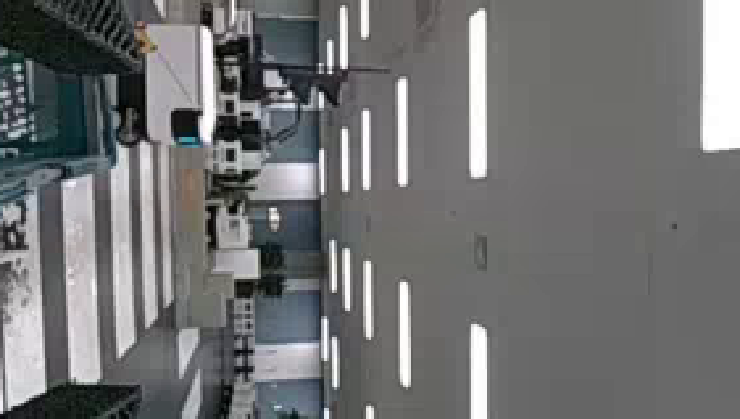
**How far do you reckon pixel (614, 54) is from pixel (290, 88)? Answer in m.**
4.51 m.

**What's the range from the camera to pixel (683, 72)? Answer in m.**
2.30 m.

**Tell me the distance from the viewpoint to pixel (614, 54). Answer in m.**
2.76 m.

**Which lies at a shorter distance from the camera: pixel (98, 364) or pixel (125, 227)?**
Pixel (98, 364).

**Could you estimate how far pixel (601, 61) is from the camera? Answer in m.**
2.88 m.

